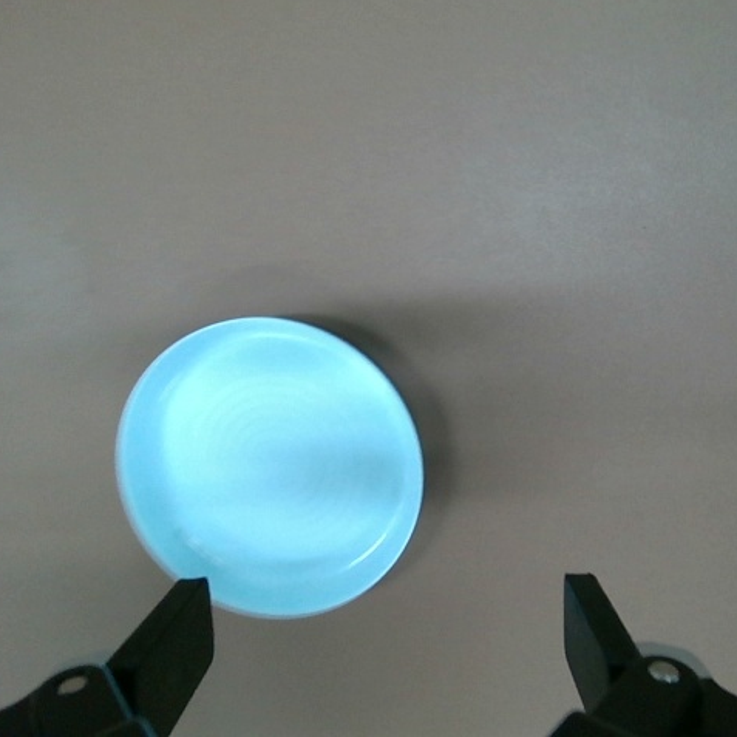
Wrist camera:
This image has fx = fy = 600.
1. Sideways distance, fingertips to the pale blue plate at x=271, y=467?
Left by 0.085 m
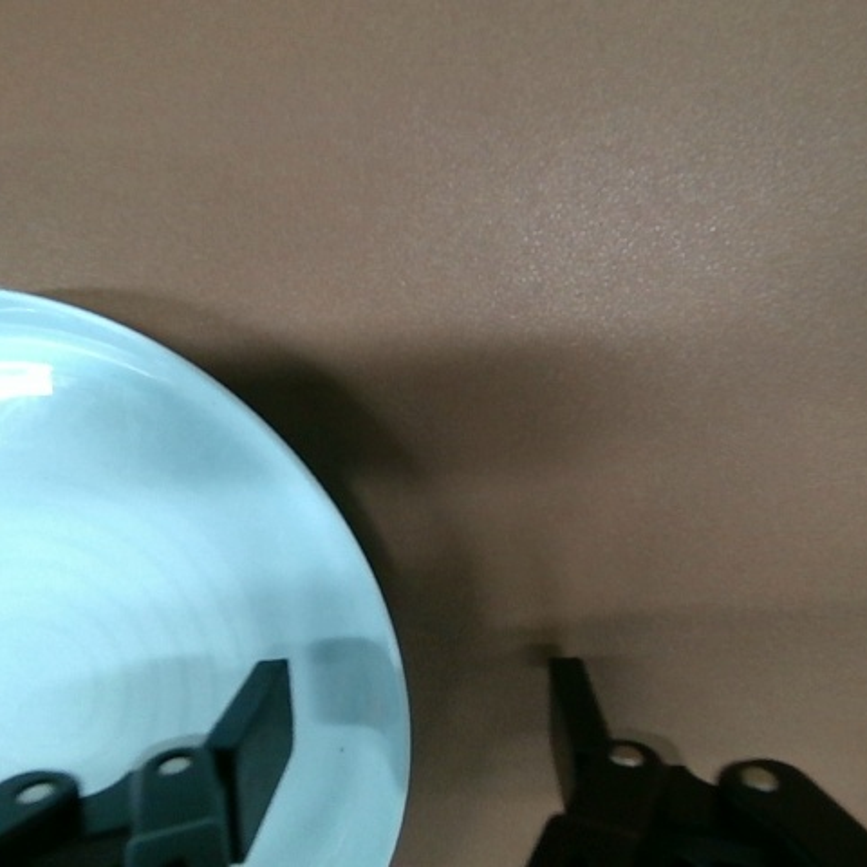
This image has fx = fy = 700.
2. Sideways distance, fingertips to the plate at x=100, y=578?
Left by 0.073 m
